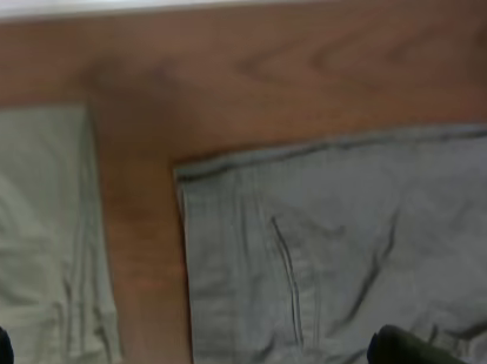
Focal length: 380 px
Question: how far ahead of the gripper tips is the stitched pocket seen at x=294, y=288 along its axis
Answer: 23.2 cm

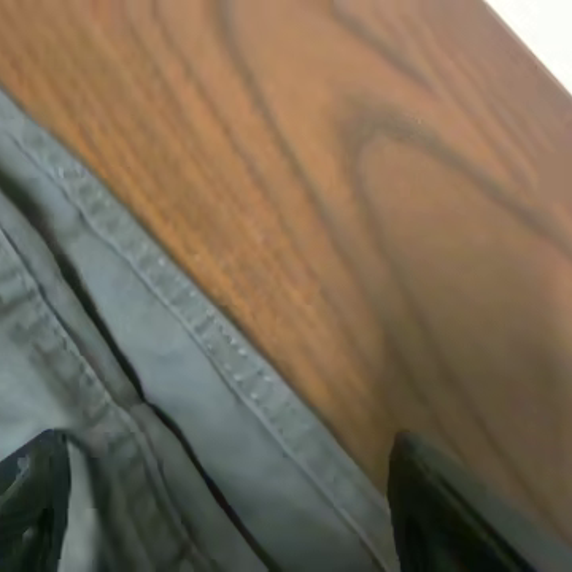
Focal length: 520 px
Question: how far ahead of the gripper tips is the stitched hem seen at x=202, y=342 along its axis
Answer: 5.1 cm

